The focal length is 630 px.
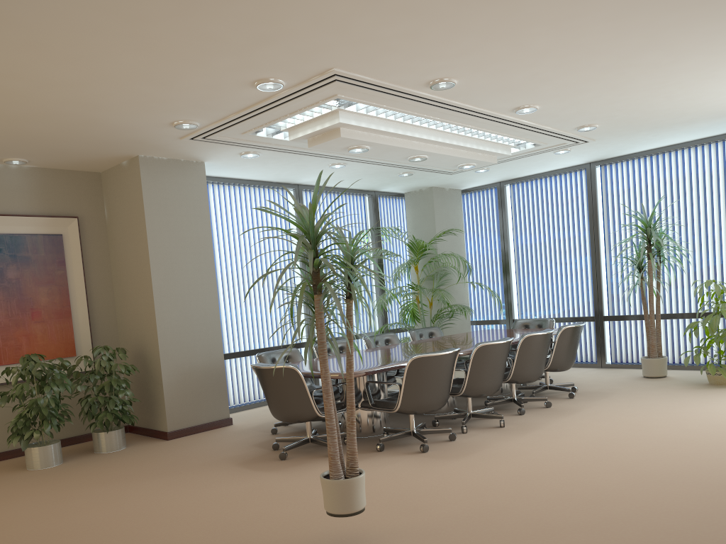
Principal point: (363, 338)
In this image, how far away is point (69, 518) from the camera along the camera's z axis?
4.37m

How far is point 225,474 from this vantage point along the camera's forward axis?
17.1 feet

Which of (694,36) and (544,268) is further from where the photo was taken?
(544,268)

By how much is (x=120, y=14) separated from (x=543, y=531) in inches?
146

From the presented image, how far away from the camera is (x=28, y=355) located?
5.95m

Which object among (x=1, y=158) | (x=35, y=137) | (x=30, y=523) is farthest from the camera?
(x=1, y=158)

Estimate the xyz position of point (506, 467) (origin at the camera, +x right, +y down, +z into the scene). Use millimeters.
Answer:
(1084, 978, 4720)

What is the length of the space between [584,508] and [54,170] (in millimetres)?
6307

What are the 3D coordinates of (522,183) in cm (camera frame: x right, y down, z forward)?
(258, -250, 1011)

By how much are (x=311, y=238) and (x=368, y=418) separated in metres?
3.18

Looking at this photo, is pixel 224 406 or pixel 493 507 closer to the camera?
pixel 493 507

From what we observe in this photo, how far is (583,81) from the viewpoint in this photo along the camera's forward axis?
5.33 m

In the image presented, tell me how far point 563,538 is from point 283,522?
1.69 metres

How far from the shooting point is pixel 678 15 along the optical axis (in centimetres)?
409

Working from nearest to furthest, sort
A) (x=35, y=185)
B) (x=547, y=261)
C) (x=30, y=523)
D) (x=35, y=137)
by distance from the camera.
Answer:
(x=30, y=523)
(x=35, y=137)
(x=35, y=185)
(x=547, y=261)

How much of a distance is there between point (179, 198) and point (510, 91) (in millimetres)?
3655

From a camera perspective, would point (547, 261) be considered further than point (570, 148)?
Yes

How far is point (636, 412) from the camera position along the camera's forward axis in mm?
6216

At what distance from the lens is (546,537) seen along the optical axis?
11.1 feet

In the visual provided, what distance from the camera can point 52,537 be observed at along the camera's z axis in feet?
13.2

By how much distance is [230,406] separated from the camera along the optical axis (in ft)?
26.9

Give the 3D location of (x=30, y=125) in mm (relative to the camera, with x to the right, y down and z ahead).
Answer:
(-2792, -1795, 5254)

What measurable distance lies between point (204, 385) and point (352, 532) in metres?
3.85
